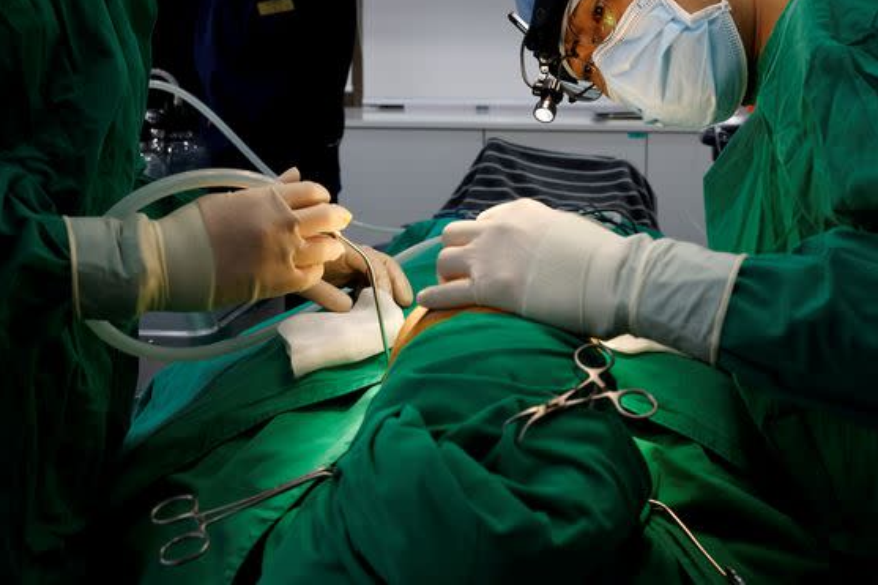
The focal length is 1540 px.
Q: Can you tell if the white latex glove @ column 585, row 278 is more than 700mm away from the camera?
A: Yes.
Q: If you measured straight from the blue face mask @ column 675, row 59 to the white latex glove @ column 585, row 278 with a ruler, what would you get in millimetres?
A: That's roughly 305mm.
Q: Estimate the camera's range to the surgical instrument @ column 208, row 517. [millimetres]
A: That's 1100mm.
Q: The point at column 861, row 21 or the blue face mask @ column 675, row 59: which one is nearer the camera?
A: The point at column 861, row 21, I think.
